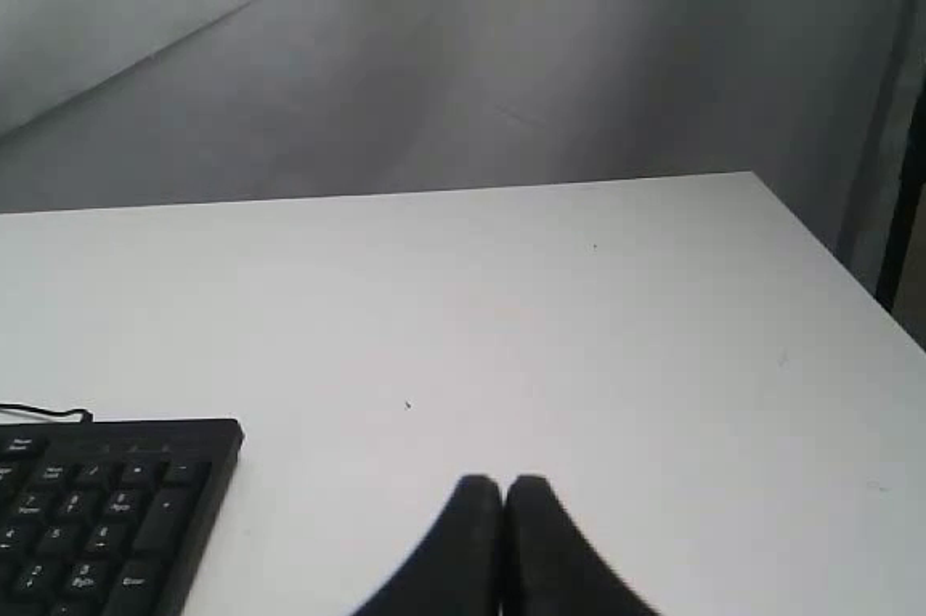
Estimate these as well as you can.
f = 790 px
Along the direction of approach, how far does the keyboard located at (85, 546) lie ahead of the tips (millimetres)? 182 mm.
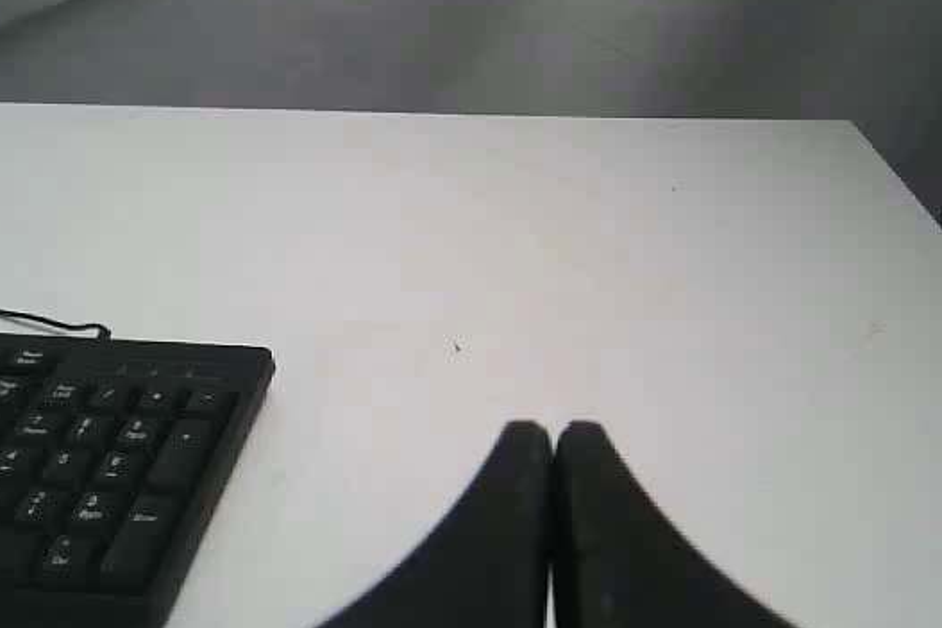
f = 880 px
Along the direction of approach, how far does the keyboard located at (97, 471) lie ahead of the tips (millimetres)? 190 mm.
